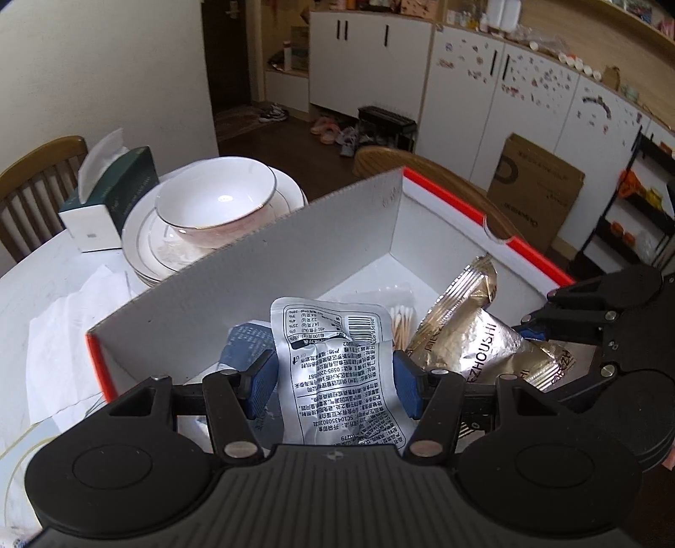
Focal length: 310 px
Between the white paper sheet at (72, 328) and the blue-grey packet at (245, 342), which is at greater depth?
white paper sheet
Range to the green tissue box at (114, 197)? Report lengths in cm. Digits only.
30.3
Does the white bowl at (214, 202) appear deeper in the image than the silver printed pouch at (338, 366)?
yep
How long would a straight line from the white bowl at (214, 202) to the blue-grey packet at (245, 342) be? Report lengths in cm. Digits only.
16.5
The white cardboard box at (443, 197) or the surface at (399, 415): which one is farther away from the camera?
white cardboard box at (443, 197)
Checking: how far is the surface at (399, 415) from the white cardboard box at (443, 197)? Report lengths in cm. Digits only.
17.7
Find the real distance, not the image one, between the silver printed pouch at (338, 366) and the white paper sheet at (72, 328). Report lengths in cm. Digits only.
30.3
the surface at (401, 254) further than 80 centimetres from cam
nope
